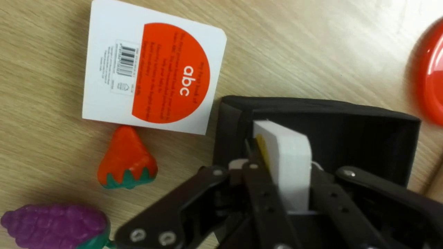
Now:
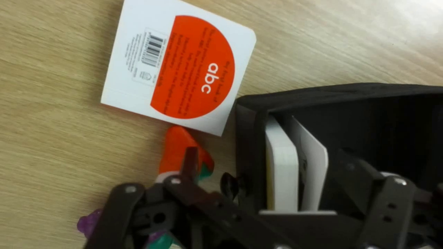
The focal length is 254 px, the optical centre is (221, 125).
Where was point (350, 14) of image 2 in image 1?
[305, 41]
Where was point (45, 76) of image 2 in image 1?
out of view
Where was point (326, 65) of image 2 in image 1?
[278, 86]
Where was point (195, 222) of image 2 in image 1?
on the gripper
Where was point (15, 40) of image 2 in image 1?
out of view
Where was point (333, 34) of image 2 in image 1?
[288, 57]
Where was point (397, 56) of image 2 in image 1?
[344, 87]
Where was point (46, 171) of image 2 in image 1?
out of view
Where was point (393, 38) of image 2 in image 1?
[342, 70]
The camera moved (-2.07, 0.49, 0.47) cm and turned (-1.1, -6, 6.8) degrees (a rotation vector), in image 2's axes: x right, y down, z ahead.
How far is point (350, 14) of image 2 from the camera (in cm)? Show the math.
Match in image 1: (305, 41)
Lens distortion: small
Corrected for the turn = (305, 41) rotated by (1.1, 6, -6.8) degrees = (325, 21)
Parallax in x = 325 − 350 = -25 px
Pixels from centre = 325 − 221 = 104 px
Depth = (focal length × move right − pixels from centre × move ahead) ÷ parallax = (254 × (-2.07) − 104 × 0.47) ÷ (-25) = (-525.78 − 48.88) ÷ (-25) = -574.66 ÷ (-25) = 23.0 cm
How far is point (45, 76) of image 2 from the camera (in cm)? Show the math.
Match in image 1: out of view, so can't triangulate
Depth ≈ 19.3 cm
